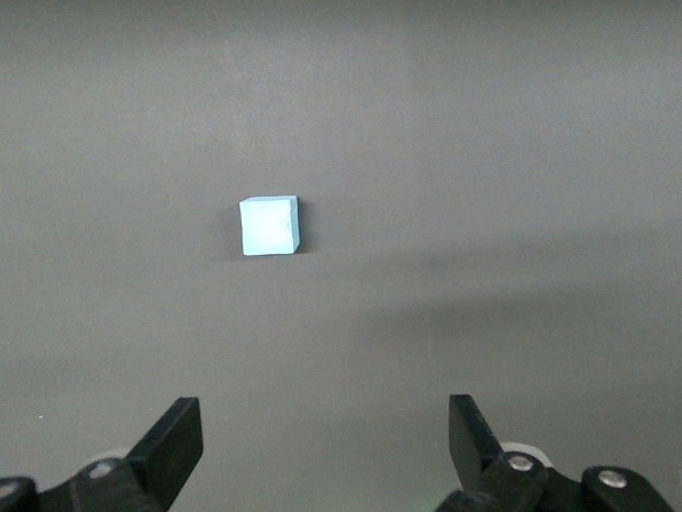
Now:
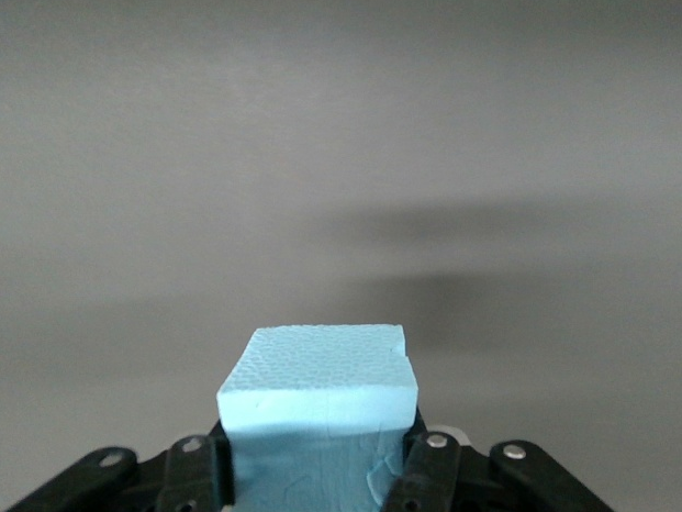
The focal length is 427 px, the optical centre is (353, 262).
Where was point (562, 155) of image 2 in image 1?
[457, 92]
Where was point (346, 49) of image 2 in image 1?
[305, 30]
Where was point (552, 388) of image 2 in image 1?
[471, 264]
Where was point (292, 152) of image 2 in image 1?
[273, 101]
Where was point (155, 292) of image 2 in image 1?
[185, 207]
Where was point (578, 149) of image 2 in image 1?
[467, 87]
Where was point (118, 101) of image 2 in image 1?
[156, 74]
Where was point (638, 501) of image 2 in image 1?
[546, 352]
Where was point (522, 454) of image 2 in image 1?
on the gripper
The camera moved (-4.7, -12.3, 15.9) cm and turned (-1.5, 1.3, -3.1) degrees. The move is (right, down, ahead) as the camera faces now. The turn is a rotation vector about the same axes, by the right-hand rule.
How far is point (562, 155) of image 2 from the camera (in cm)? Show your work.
Same point in image 1: (457, 92)
Lens distortion: small
With the camera's turn undone = (457, 92) rotated by (1.5, -1.3, 3.1) degrees = (457, 86)
Parallax in x = 457 − 562 = -105 px
Pixels from centre = 457 − 353 = 104 px
Depth = (focal length × move right − pixels from centre × move ahead) ÷ parallax = (427 × (-4.7) − 104 × 15.9) ÷ (-105) = (-2006.9 − 1653.6) ÷ (-105) = -3660.5 ÷ (-105) = 34.9 cm
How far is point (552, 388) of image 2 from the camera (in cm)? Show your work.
Same point in image 1: (471, 264)
Lens distortion: small
With the camera's turn undone = (471, 264) rotated by (1.5, -1.3, 3.1) degrees = (461, 259)
Parallax in y = 259 − 388 = -129 px
Pixels from centre = 259 − 262 = -3 px
Depth = (focal length × move down − pixels from centre × move ahead) ÷ parallax = (427 × (-12.3) − (-3) × 15.9) ÷ (-129) = (-5252.1 − (-47.7)) ÷ (-129) = -5204.4 ÷ (-129) = 40.3 cm
